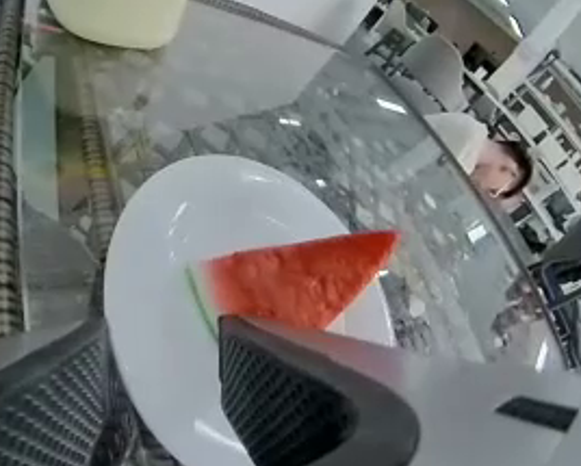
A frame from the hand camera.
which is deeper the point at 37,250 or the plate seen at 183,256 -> the plate seen at 183,256
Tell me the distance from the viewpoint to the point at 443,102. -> 171.9 centimetres
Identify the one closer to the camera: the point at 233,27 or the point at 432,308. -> the point at 432,308
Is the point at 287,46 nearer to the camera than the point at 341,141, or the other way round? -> the point at 341,141
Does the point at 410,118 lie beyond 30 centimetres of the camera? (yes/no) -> yes
